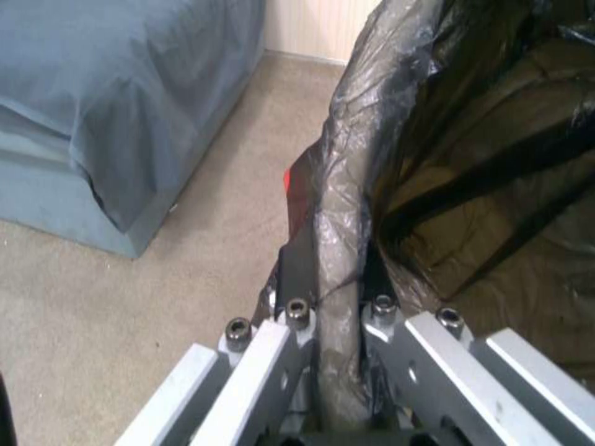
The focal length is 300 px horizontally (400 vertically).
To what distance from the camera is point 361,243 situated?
0.110 meters

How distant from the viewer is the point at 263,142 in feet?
2.612

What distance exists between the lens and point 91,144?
367mm

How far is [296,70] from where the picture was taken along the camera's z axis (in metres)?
1.028

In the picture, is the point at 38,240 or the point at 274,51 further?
the point at 274,51

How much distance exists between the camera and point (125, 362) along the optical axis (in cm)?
48.5

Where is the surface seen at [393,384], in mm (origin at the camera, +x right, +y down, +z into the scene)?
(31, 38, 96)

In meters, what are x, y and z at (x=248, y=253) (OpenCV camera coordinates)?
(-0.098, 0.040, 0.616)

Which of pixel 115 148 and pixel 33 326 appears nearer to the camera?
pixel 115 148

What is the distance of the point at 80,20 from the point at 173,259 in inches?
12.89

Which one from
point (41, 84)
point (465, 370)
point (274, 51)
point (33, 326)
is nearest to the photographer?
point (465, 370)

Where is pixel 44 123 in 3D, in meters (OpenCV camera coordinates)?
(-0.290, -0.090, 0.344)

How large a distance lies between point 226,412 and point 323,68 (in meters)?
1.077

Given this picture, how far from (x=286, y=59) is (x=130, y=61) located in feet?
2.439

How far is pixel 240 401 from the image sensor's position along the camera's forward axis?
7.3 cm

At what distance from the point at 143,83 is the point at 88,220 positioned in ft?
0.751

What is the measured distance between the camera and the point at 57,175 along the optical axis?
0.442 metres

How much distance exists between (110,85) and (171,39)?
13.8 cm

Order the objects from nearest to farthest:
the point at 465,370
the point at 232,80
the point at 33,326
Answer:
the point at 465,370 < the point at 33,326 < the point at 232,80

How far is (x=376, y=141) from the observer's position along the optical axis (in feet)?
0.387

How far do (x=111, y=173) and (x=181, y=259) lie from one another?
0.224 metres

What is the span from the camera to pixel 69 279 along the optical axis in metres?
0.554
